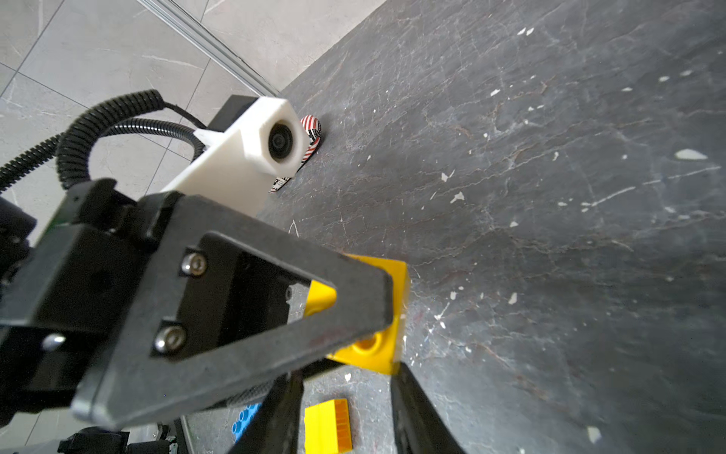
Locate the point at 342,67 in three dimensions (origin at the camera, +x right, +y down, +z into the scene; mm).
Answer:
(-13, -269, 458)

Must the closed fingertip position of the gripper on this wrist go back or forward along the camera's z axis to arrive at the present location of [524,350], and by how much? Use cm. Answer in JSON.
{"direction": "forward", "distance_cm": 4.6}

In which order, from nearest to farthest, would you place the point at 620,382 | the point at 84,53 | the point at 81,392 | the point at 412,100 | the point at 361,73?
the point at 81,392, the point at 620,382, the point at 412,100, the point at 361,73, the point at 84,53

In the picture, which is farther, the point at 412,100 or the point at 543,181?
the point at 412,100

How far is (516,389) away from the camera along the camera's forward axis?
0.138 m

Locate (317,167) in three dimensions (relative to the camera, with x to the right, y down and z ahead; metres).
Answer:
(-0.049, -0.086, 0.392)

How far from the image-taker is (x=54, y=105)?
1.649ft

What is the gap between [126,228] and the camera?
3.29 inches

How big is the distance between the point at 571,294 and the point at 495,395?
6.7cm

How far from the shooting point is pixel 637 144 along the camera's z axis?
0.452 ft

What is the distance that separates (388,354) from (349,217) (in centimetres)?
22.5

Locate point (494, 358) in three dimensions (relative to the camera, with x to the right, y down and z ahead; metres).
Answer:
(0.086, 0.072, 0.150)

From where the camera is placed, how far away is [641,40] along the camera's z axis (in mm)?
153

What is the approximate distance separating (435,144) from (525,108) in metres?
0.072

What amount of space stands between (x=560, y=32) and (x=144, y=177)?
0.758 m

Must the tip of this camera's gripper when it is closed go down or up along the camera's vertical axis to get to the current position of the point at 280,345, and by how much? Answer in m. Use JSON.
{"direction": "up", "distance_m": 0.020}

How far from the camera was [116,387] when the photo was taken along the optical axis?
65mm

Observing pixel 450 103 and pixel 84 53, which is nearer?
pixel 450 103

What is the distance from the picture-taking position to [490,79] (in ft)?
0.722

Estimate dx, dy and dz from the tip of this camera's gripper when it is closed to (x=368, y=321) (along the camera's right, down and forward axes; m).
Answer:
(0.005, -0.026, -0.024)

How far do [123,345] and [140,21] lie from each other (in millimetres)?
815

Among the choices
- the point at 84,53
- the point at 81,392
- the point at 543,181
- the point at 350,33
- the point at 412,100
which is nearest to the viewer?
the point at 81,392

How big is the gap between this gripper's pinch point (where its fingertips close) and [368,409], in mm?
129

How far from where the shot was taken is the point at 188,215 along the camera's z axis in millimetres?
85

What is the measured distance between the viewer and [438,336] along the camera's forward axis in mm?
177

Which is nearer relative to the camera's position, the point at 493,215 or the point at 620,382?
the point at 620,382

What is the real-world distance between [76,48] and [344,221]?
68.2 centimetres
